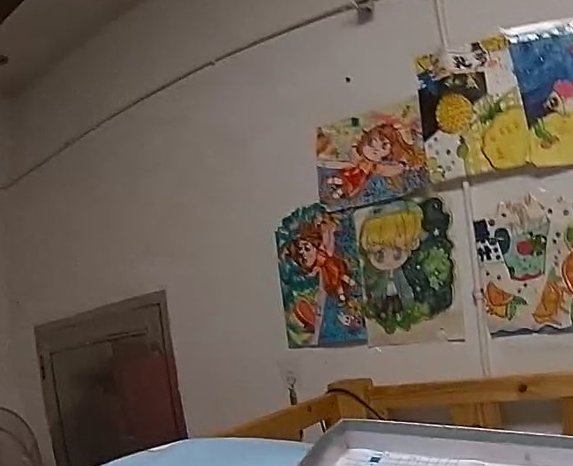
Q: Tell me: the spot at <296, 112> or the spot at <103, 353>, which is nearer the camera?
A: spot at <296, 112>
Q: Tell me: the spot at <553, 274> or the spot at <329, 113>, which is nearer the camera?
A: spot at <553, 274>
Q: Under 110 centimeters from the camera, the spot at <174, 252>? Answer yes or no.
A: No
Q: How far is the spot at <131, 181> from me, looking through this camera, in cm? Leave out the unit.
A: 192
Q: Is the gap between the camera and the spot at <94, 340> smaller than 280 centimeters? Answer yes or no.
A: Yes
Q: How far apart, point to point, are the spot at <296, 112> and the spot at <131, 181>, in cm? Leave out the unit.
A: 71
